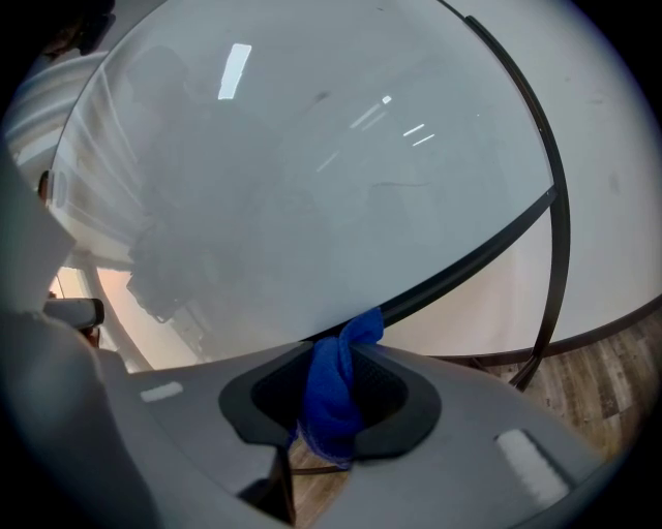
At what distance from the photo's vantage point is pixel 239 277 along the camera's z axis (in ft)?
0.32

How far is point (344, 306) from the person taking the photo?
4.11 inches

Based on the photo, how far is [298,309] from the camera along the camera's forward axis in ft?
0.34

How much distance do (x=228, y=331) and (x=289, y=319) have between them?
0.175 feet

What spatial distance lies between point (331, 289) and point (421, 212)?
80mm

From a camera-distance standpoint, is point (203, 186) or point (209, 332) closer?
point (203, 186)

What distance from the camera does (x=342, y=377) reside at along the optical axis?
0.09m

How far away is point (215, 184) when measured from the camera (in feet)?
0.27

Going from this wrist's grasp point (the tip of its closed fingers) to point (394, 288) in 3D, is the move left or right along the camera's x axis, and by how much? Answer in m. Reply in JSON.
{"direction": "right", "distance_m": 0.051}

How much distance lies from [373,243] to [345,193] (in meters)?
0.04

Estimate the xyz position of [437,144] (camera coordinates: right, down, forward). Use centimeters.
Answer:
(7.7, -8.8, 8.4)

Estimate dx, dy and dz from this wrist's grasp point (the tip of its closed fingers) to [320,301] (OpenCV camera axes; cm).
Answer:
(0.0, -2.8, -0.3)

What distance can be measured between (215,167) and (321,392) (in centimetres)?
16.0

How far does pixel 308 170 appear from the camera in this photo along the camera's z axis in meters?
0.09

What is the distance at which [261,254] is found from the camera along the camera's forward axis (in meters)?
0.10

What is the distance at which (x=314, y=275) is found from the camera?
0.10m

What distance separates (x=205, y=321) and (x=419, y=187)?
0.19 metres

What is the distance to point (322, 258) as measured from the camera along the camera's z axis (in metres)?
0.10

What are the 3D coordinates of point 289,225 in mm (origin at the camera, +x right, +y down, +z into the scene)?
(-26, -24, 92)

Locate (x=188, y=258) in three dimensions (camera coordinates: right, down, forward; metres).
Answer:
(-0.105, -0.004, 0.092)

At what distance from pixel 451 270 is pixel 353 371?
0.10 meters

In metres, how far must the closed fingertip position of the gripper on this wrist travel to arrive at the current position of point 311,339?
0.007

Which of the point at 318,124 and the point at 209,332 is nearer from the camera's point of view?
the point at 318,124
